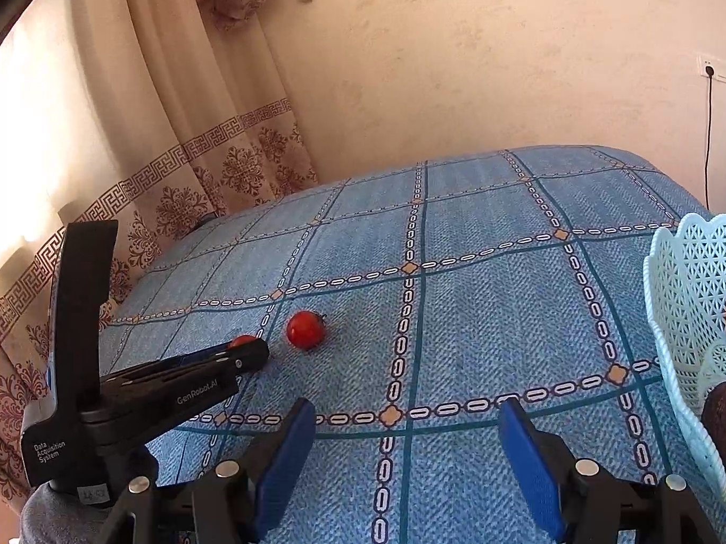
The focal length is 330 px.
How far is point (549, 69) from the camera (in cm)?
70.9
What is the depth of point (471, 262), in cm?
24.5
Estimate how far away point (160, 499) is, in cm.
6.1
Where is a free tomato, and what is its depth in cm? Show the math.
Location: (304, 329)
Edges: (301, 349), (310, 311)
Size in pixels = sqrt((310 - 301)^2 + (349 - 311)^2) = 39 px
Actual size ≈ 2.7 cm
Distance = focal length * actual size / size in pixels = 330 * 2.7 / 39 = 22.8 cm
